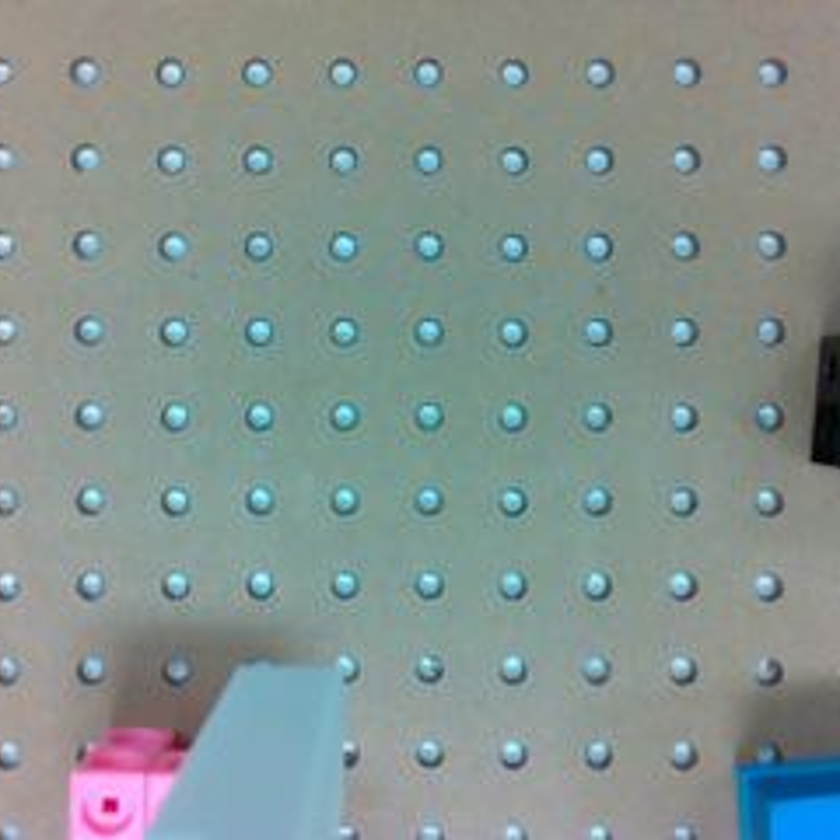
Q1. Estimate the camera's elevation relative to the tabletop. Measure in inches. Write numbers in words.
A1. Thirteen inches.

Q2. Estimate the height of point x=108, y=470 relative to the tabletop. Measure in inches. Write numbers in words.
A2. Zero inches.

